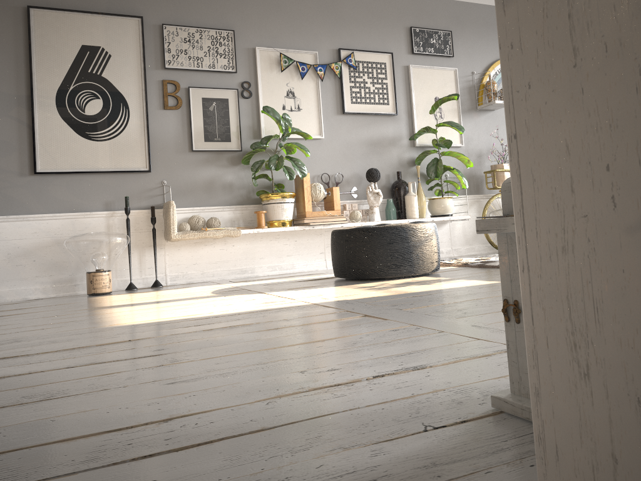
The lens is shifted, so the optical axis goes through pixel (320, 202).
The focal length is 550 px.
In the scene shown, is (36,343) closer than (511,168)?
No

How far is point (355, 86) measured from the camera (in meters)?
5.13

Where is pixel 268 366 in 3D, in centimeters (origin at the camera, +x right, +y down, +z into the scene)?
(-13, 40, 137)

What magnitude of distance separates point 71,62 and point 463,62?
3711 millimetres

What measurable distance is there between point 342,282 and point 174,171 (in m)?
1.74

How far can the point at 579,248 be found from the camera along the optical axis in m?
0.50

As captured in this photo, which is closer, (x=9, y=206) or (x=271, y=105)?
(x=9, y=206)

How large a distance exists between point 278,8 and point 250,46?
0.46 m

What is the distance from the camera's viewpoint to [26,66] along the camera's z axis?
158 inches

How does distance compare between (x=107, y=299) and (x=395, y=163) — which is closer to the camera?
(x=107, y=299)

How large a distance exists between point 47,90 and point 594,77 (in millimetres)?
4267

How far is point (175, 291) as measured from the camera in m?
3.69

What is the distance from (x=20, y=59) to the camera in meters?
4.01

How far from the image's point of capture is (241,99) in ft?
15.4

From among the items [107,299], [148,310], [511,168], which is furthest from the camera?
[107,299]

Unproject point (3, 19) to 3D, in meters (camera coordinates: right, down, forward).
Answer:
(-2.28, -1.32, 3.99)

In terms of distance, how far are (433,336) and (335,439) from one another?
0.80 metres

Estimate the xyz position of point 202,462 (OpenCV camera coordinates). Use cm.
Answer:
(-17, 38, 80)

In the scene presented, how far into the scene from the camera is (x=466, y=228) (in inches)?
218

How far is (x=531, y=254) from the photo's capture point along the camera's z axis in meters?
0.55

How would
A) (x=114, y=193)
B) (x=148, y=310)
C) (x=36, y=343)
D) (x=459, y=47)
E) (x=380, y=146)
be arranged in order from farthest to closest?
(x=459, y=47), (x=380, y=146), (x=114, y=193), (x=148, y=310), (x=36, y=343)

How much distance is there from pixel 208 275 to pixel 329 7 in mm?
2657

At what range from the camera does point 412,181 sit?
17.5 ft
